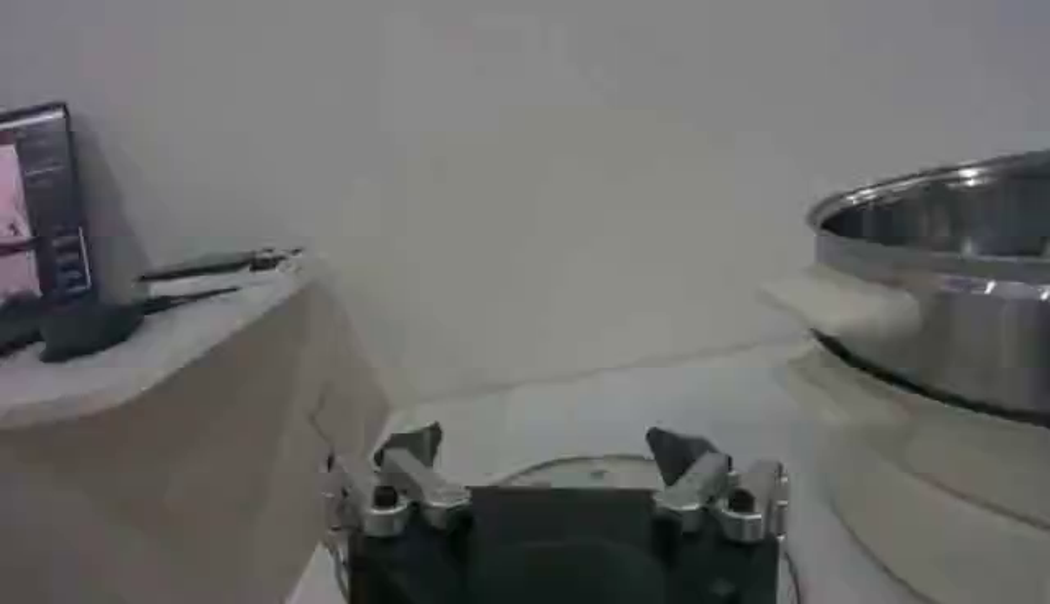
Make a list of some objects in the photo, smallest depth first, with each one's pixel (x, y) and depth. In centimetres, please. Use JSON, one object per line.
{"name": "silver metal pot", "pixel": [935, 283], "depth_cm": 25.5}
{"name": "black monitor", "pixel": [45, 260], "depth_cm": 65.1}

